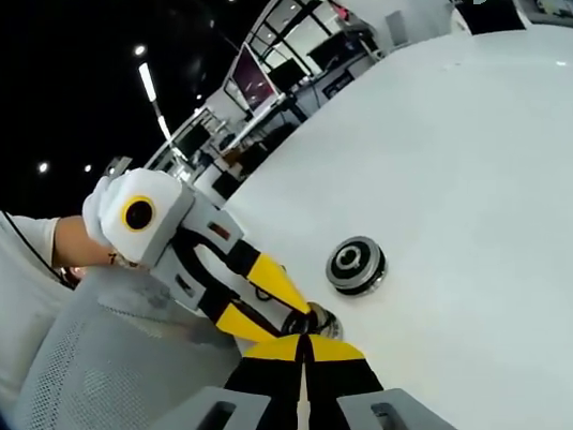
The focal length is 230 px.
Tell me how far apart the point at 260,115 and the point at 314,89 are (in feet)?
4.96

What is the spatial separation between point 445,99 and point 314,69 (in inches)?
152.29

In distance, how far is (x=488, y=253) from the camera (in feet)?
0.30

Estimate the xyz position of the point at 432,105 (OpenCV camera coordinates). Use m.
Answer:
(0.203, -0.159, 0.245)

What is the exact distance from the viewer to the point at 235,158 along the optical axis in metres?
3.90

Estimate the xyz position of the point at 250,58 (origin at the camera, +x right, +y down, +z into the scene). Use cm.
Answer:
(-13.3, -52.8, 62.6)

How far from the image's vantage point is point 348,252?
153 mm

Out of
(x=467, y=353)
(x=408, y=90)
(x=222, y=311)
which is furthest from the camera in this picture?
(x=408, y=90)

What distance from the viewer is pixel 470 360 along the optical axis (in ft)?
0.21

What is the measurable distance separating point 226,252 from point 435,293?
141 mm

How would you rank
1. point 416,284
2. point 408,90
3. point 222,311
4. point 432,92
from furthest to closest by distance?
1. point 408,90
2. point 432,92
3. point 222,311
4. point 416,284

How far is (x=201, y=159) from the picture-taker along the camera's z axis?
360.9 centimetres

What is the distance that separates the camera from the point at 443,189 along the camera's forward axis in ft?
0.49

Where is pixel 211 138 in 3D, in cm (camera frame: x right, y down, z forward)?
(-129.8, -130.2, 358.4)

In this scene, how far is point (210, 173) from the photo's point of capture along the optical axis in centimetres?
359.3

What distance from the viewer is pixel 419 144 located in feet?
0.69

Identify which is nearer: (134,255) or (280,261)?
(134,255)

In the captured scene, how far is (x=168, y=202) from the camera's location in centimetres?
15.5

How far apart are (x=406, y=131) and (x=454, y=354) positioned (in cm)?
25.8

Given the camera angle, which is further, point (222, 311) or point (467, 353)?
point (222, 311)

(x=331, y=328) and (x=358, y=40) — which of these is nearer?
(x=331, y=328)

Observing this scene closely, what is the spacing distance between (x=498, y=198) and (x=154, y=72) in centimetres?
390.8

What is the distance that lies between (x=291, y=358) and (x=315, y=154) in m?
0.36
